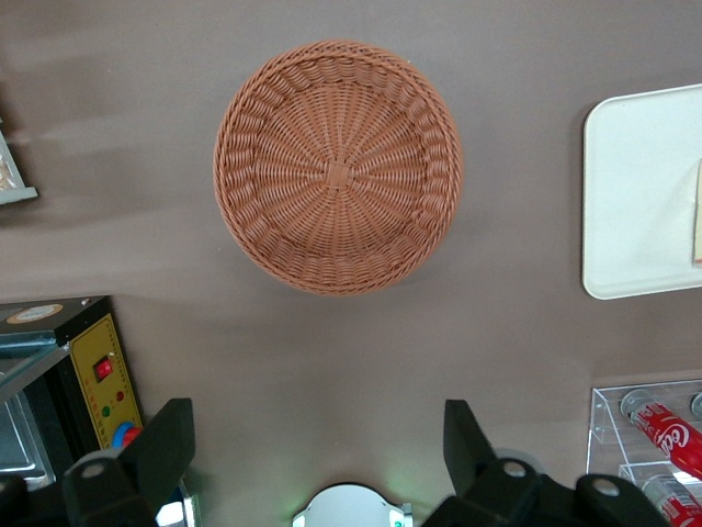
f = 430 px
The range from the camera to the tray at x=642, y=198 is 56 cm.
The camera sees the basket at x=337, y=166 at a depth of 54 cm.
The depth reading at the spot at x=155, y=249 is 59 cm.
